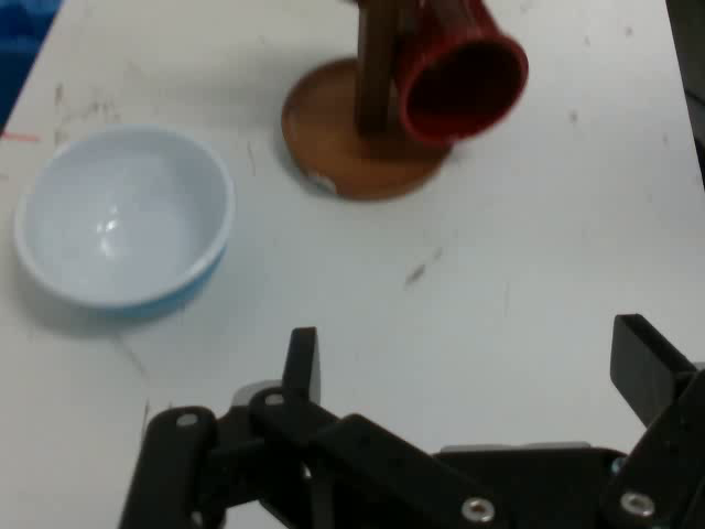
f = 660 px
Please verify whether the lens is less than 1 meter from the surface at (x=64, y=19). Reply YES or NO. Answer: YES
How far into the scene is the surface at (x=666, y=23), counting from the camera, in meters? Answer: 0.68 meters
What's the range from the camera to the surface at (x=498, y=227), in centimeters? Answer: 54 centimeters
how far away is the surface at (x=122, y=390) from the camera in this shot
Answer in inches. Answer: 18 inches
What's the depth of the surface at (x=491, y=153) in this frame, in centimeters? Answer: 57 centimeters
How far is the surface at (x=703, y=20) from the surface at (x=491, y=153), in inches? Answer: 55 inches
